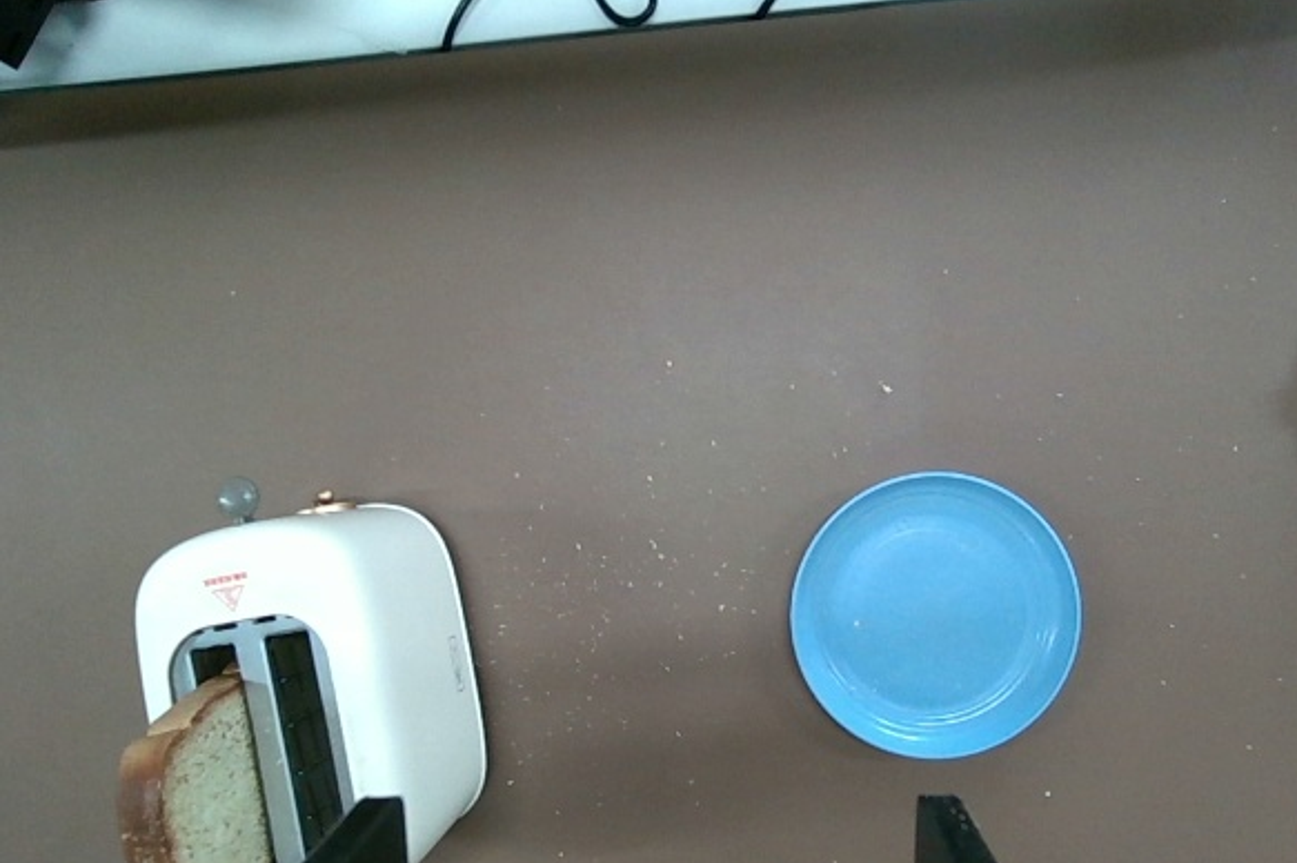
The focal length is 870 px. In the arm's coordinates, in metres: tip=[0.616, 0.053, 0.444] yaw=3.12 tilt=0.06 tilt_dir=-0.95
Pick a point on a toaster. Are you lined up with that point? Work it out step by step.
Toaster: pixel (328, 601)
Going straight down, the gripper lands at: (729, 549)
Error right in the image ≈ -0.210 m
Error up in the image ≈ -0.008 m
Image right, in the arm's axes = (cos(yaw), sin(yaw)) = (cos(3.12), sin(3.12)) = (-1.000, 0.022)
Image up, in the arm's axes = (-sin(yaw), cos(yaw)) = (-0.022, -1.000)
Move = error right × image right + error up × image up = -0.210 × (-1.000, 0.022) + (-0.008) × (-0.022, -1.000) = (0.210, 0.003) m
Goal = tip + move = (0.616, 0.053) + (0.210, 0.003) = (0.826, 0.056) m
Length of the move = √(0.210² + 0.003²) = 0.210 m
Lined up (within 0.02 m)? 0.210 ≥ 0.02, so no
